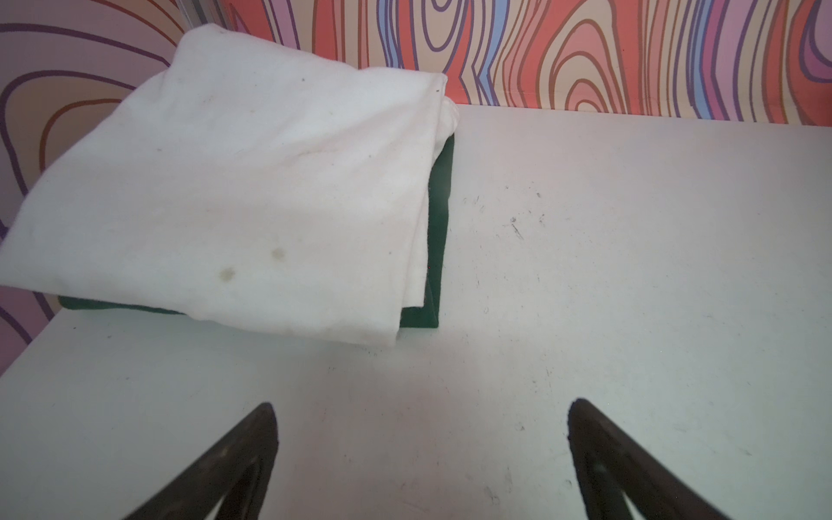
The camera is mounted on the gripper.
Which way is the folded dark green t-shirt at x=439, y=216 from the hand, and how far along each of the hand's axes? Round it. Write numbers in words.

two centimetres right, then one centimetre up, then sixteen centimetres forward

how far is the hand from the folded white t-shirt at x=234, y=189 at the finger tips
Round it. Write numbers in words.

fifteen centimetres

